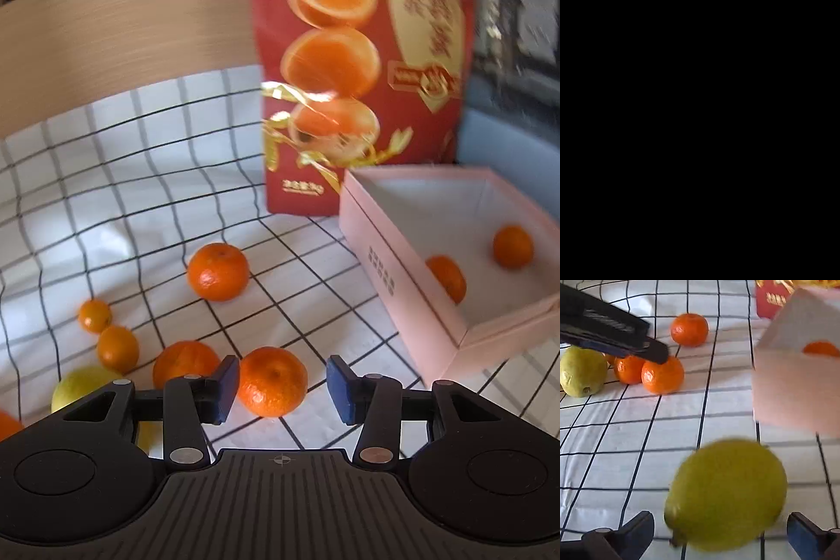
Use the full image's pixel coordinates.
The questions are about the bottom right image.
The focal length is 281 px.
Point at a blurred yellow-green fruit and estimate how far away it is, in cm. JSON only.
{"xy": [727, 494], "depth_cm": 11.7}
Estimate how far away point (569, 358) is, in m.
0.27
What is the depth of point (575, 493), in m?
0.21
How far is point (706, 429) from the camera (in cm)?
23.8
